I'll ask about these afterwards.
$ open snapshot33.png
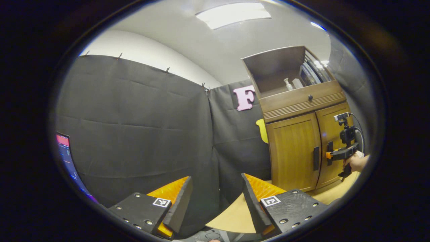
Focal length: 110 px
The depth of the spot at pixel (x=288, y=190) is 32.2 centimeters.
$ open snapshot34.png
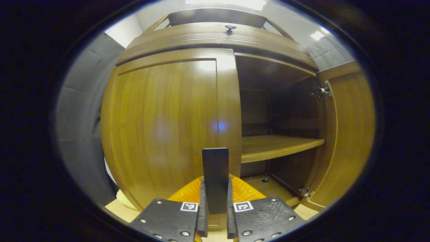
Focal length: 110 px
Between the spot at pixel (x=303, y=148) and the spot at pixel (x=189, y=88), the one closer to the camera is the spot at pixel (x=189, y=88).
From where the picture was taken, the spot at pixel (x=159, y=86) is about 15.7 centimeters away.
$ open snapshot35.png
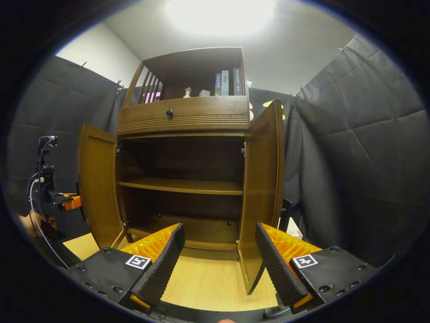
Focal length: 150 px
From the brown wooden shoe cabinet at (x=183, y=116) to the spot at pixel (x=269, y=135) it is 35.8 centimeters.
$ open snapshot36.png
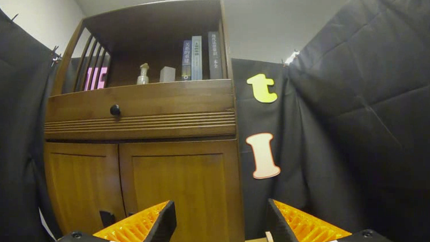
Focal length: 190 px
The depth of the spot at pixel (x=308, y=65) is 104.9 centimeters.
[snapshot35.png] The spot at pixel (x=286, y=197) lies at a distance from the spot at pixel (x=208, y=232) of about 75.4 centimeters.
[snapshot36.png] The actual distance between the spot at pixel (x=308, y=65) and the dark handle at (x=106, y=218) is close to 131.8 centimeters.
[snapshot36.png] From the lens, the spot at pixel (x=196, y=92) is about 43.2 centimeters away.
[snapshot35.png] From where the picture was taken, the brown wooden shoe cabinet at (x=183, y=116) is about 48.5 centimeters away.
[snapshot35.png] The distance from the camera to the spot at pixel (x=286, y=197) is 105.3 centimeters.
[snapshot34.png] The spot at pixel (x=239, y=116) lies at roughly 16.0 centimeters from the camera.
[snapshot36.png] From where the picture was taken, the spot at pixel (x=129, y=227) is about 9.1 centimeters away.
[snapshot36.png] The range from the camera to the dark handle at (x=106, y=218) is 33.2 centimeters.
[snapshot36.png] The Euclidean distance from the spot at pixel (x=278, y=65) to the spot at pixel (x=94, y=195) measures 155.6 centimeters.
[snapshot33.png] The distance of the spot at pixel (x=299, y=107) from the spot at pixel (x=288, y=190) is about 44.2 centimeters.
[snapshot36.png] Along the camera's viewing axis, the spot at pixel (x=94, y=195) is 35.9 centimeters out.
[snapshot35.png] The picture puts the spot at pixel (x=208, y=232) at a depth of 64.2 centimeters.
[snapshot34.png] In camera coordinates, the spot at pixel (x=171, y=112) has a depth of 15.8 centimeters.
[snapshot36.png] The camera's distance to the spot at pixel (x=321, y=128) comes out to 93.4 centimeters.
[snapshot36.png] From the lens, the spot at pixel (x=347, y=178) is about 69.6 centimeters away.
